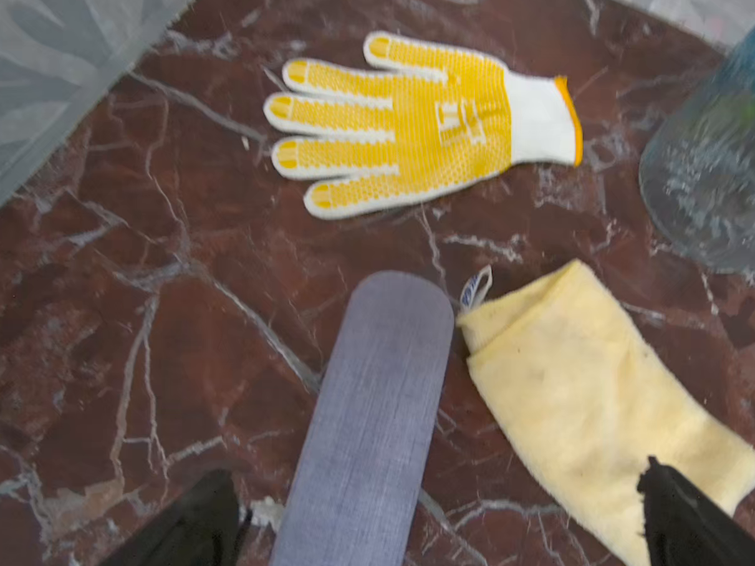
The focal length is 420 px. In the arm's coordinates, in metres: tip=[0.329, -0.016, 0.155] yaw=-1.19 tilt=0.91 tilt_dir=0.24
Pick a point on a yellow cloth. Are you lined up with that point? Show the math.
Yellow cloth: pixel (587, 385)
Where the gripper would land, going straight down: (397, 473)
Offset right in the picture ≈ 0.103 m
Offset up in the picture ≈ 0.040 m
Picture right, in the arm's axes = (cos(yaw), sin(yaw)) = (cos(-1.19), sin(-1.19)) = (0.372, -0.928)
Picture up, in the arm's axes = (-sin(yaw), cos(yaw)) = (0.928, 0.372)
Move = offset right * picture right + offset up * picture up = 0.103 * (0.372, -0.928) + 0.040 * (0.928, 0.372) = (0.075, -0.081) m
New position = tip + move = (0.329, -0.016) + (0.075, -0.081) = (0.404, -0.097) m
Length of the move = sqrt(0.075^2 + (-0.081)^2) = 0.110 m
Lined up (within 0.02 m)? 0.110 >= 0.02, so no
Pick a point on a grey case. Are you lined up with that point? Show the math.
Grey case: pixel (360, 431)
Where the gripper would land, going straight down: (397, 473)
Offset right in the picture ≈ -0.018 m
Offset up in the picture ≈ 0.017 m
Picture right, in the arm's axes = (cos(yaw), sin(yaw)) = (cos(-1.19), sin(-1.19)) = (0.372, -0.928)
Picture up, in the arm's axes = (-sin(yaw), cos(yaw)) = (0.928, 0.372)
Move = offset right * picture right + offset up * picture up = -0.018 * (0.372, -0.928) + 0.017 * (0.928, 0.372) = (0.009, 0.023) m
New position = tip + move = (0.329, -0.016) + (0.009, 0.023) = (0.338, 0.007) m
Length of the move = sqrt(0.009^2 + 0.023^2) = 0.025 m
Lined up (within 0.02 m)? 0.025 >= 0.02, so no
